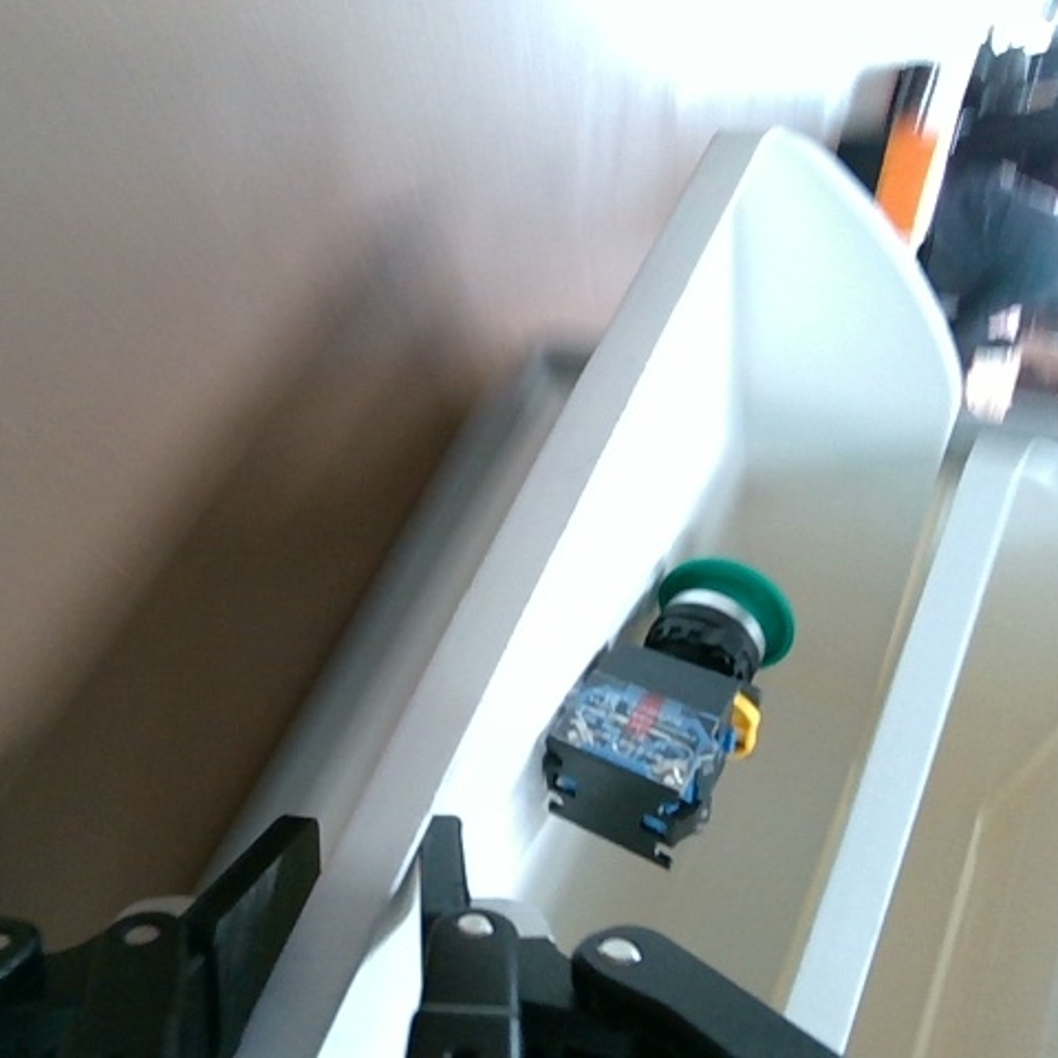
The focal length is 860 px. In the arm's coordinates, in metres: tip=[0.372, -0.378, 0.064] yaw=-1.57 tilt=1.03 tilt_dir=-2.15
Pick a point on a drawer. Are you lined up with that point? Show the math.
Drawer: pixel (827, 530)
Where the gripper would land if it went straight down: (133, 718)
Gap right in the picture ≈ 0.169 m
Gap up in the picture ≈ 0.002 m
Picture right, in the arm's axes = (cos(yaw), sin(yaw)) = (cos(-1.57), sin(-1.57)) = (0.001, -1.000)
Picture up, in the arm's axes = (-sin(yaw), cos(yaw)) = (1.000, 0.001)
Move = gap right × picture right + gap up × picture up = 0.169 × (0.001, -1.000) + 0.002 × (1.000, 0.001) = (0.002, -0.169) m
Target = tip + move = (0.372, -0.378) + (0.002, -0.169) = (0.374, -0.547) m
Length of the move = √(0.002² + (-0.169)²) = 0.169 m
Lined up (within 0.02 m)? 0.169 ≥ 0.02, so no
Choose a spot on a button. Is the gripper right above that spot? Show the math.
Button: pixel (671, 719)
Where the gripper would land if it went straight down: (133, 718)
Gap right in the picture ≈ 0.076 m
Gap up in the picture ≈ -0.007 m
Picture right, in the arm's axes = (cos(yaw), sin(yaw)) = (cos(-1.57), sin(-1.57)) = (0.001, -1.000)
Picture up, in the arm's axes = (-sin(yaw), cos(yaw)) = (1.000, 0.001)
Move = gap right × picture right + gap up × picture up = 0.076 × (0.001, -1.000) + (-0.007) × (1.000, 0.001) = (-0.007, -0.076) m
Target = tip + move = (0.372, -0.378) + (-0.007, -0.076) = (0.365, -0.454) m
Length of the move = √((-0.007)² + (-0.076)²) = 0.076 m
Lined up (within 0.02 m)? 0.076 ≥ 0.02, so no
